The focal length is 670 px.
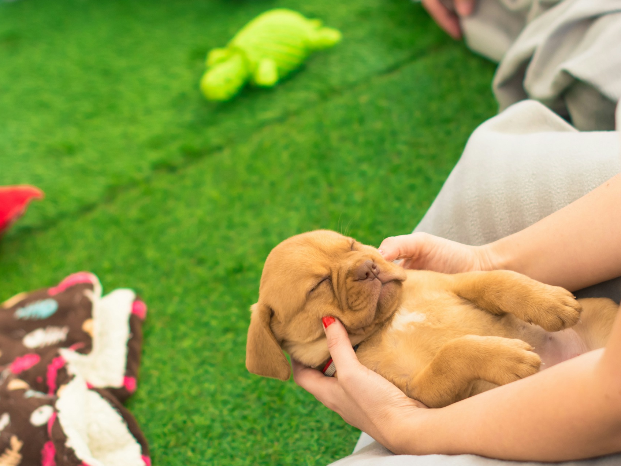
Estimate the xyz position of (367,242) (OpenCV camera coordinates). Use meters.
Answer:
(0.21, 0.03, 2.44)

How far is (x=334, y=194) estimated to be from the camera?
2.67m

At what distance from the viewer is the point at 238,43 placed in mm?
3199

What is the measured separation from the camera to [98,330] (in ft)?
8.11

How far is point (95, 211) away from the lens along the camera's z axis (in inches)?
118

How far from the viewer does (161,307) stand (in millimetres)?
2583

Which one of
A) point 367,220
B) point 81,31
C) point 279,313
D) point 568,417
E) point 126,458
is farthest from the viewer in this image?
point 81,31

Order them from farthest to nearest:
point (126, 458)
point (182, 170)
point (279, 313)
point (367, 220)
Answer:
1. point (182, 170)
2. point (367, 220)
3. point (126, 458)
4. point (279, 313)

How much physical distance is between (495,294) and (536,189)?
41 centimetres

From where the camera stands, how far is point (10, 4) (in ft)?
14.0

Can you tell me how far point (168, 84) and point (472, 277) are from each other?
228 cm

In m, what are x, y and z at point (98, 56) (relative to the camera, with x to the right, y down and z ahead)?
(-1.16, -0.97, 3.76)

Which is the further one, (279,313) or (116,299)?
(116,299)

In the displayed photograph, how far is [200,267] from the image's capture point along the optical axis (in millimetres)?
2642

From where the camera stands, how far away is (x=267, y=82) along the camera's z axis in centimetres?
303

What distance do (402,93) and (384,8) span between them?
0.68 meters

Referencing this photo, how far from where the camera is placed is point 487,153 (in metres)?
1.96

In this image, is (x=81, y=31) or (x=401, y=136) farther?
(x=81, y=31)

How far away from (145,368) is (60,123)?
64.0 inches

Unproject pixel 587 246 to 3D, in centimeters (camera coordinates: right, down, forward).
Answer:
(67, 3, 157)

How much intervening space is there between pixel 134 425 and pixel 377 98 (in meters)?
1.67

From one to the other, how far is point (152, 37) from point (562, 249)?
2826 millimetres

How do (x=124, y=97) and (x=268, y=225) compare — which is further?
(x=124, y=97)
